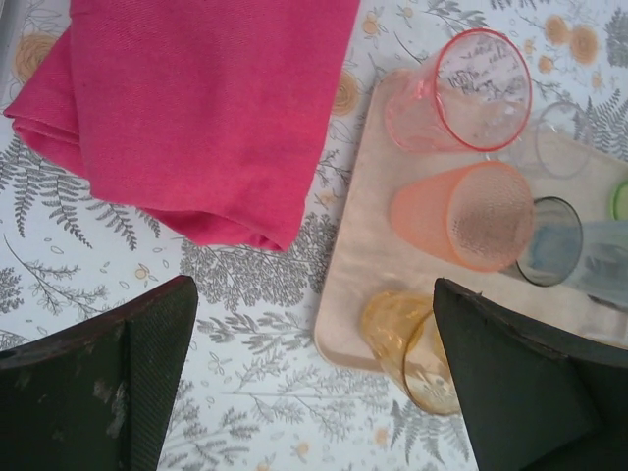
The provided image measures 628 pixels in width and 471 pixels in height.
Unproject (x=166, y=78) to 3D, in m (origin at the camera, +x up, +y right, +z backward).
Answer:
(0.099, -0.091, -0.240)

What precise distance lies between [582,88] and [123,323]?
0.500 metres

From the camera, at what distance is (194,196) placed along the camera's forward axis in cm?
26.0

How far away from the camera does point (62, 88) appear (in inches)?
9.68

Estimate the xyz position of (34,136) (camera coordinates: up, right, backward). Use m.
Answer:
(0.065, -0.181, -0.250)

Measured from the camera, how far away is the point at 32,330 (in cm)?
27.4

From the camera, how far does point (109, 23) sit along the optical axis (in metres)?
0.231

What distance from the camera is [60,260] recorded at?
0.906ft

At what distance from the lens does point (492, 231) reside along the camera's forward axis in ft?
1.000

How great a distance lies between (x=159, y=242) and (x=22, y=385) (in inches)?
9.67

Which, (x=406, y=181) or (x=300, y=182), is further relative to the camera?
(x=406, y=181)

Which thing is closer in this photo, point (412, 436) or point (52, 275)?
point (52, 275)

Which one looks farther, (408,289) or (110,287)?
(408,289)

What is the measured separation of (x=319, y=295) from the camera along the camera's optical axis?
0.338m

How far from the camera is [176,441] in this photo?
0.311 metres

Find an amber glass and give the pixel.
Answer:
(406,343)

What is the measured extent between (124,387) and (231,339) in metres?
0.230

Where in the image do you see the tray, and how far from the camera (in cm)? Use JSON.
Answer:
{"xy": [363, 245], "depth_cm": 34.4}

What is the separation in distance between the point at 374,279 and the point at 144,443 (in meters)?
0.266
